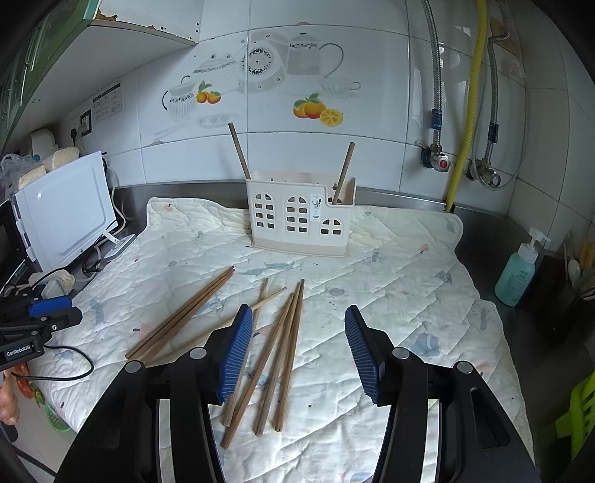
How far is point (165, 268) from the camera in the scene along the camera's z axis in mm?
387

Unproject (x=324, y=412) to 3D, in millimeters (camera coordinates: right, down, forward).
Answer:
(28, 161, 189)

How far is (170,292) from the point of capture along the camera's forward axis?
0.333m

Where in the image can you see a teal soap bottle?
(519, 273)

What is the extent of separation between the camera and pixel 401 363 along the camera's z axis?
0.227 ft

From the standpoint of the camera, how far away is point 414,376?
6.2cm

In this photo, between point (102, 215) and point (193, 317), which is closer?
point (193, 317)

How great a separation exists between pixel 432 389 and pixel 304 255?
380 millimetres

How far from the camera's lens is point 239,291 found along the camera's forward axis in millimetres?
347

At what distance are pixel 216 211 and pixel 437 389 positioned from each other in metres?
0.512

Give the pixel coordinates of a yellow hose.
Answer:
(471, 111)

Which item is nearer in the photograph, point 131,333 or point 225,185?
point 131,333

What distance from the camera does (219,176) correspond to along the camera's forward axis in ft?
1.626

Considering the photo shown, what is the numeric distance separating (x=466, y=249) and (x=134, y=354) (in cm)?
67.7

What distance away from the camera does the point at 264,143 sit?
44.1cm

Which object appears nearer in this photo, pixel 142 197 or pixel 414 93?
pixel 414 93

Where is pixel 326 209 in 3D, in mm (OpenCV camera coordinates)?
(50, -74, 382)

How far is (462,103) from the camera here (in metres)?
0.304

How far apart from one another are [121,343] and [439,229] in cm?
61.4
